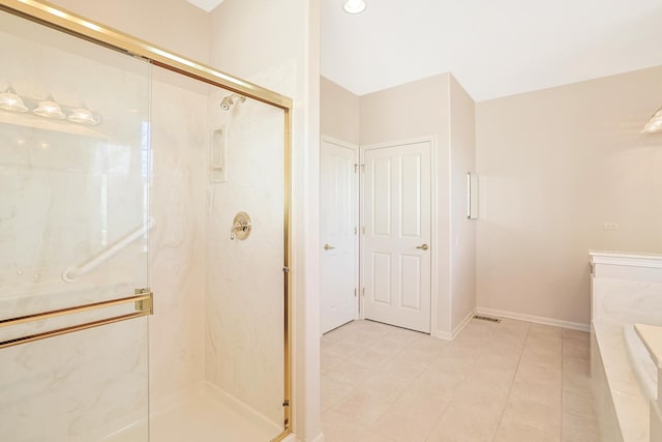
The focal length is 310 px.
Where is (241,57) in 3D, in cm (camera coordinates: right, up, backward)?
(-60, 110, -206)

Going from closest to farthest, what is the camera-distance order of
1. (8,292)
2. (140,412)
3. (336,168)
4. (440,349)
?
1. (8,292)
2. (140,412)
3. (440,349)
4. (336,168)

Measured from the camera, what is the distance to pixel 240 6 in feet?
6.82

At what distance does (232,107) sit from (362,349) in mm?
2399

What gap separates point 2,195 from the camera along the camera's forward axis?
141cm

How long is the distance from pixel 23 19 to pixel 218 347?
195 centimetres

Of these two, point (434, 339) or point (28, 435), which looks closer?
point (28, 435)

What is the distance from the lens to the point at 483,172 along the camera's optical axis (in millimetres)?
4023

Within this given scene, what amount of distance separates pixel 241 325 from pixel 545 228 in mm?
3592

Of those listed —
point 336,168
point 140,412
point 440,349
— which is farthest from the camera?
point 336,168

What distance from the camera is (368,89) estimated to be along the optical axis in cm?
365

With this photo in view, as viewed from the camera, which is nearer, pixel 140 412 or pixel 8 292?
pixel 8 292

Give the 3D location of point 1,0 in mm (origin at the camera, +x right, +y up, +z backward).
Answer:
(-967, 647, -898)

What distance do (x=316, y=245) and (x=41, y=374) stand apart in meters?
1.54

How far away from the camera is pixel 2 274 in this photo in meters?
1.43

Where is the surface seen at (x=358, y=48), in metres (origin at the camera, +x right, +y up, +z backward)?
(0.25, 1.56, -2.76)

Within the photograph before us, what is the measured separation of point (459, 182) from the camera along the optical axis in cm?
349

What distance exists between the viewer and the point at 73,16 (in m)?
1.02

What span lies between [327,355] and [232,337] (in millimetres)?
1097

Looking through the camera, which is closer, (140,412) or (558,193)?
(140,412)

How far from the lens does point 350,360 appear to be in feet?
8.94

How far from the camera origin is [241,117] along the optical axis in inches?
78.7

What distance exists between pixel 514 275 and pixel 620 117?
204 centimetres
